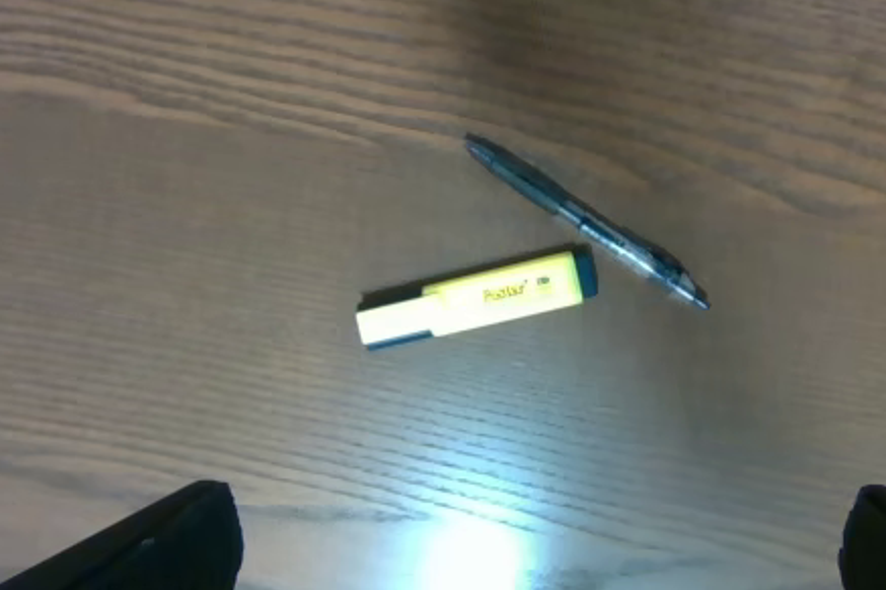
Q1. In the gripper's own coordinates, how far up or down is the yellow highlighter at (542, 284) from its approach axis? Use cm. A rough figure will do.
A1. down by 7 cm

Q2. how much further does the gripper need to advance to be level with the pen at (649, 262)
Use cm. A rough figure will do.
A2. 22 cm

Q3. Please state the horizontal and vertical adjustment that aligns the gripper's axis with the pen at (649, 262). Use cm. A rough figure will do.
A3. right by 6 cm / down by 6 cm

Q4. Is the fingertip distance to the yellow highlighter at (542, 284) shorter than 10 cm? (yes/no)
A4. no

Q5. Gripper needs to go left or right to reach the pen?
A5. right

